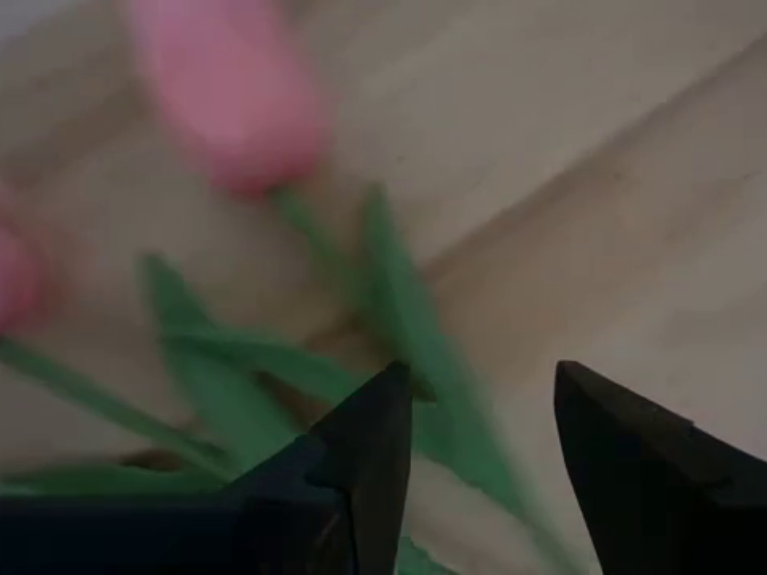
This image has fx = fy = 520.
If the gripper were moved 0.77 cm forward, would its fingertips pass beyond the green stem at (x=55, y=376)? Write 1 for yes and 0 for no.
Answer: 0
If the robot picked up the pink tulip at (x=224, y=72), which horizontal direction would it need to carry it to reach the green stem at (x=55, y=376)?
Answer: Left
Should the green stem at (x=55, y=376) go down or up in the frame in order to reach the pink tulip at (x=224, y=72)?
Answer: Up
Would the gripper fingertips overshoot the pink tulip at (x=224, y=72) given a forward move of 3.4 cm? Write 1 for yes and 0 for no.
Answer: 1
